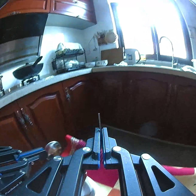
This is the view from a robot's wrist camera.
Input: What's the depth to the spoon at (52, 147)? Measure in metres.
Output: About 0.130 m from the camera.
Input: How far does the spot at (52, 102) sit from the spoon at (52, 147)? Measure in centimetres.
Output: They're about 61.5 cm apart.
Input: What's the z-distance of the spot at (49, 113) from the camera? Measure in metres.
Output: 0.660 m or so.
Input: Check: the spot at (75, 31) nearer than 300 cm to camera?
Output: yes
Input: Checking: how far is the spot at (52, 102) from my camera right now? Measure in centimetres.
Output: Approximately 67.6 cm.
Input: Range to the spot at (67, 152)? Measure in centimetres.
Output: I'd estimate 34.6 cm.
